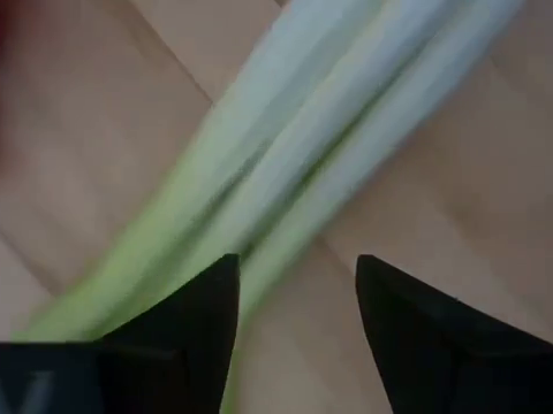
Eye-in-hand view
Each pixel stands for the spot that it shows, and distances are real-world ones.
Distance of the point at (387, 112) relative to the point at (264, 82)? 2 inches
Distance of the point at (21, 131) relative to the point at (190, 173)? 4 inches
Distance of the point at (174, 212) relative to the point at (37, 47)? 4 inches
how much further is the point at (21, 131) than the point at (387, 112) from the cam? 2 inches
